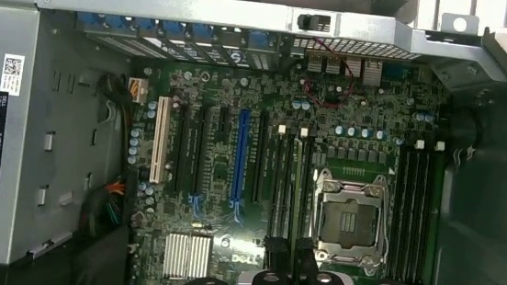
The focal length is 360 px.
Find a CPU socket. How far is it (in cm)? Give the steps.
Position in the image: (349, 210)
Endpoints: (345, 263), (355, 182)
Size in pixels = √((355 − 345)² + (263 − 182)²) = 82 px
True size ≈ 8.1 cm
Depth = focal length × true size / size in pixels = 360 × 8.1 / 82 = 35.6 cm
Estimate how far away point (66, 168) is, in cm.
27.8
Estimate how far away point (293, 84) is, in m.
0.370
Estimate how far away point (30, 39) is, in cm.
22.7
